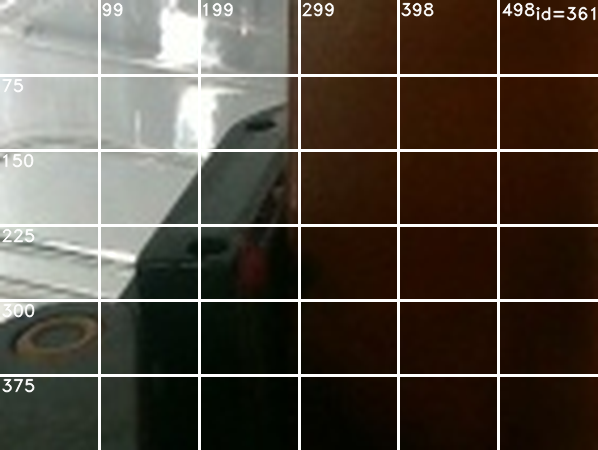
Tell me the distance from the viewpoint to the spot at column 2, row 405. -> about 69 millimeters
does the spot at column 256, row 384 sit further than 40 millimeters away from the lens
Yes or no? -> yes
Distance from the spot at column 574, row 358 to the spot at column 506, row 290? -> about 8 millimeters
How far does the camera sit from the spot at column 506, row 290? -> about 77 millimeters
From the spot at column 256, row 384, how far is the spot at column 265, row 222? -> about 14 millimeters
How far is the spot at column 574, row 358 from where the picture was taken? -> about 77 millimeters
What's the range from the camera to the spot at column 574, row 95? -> about 72 millimeters
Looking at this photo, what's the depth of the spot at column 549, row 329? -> about 77 millimeters
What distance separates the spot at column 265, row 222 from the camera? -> about 85 millimeters
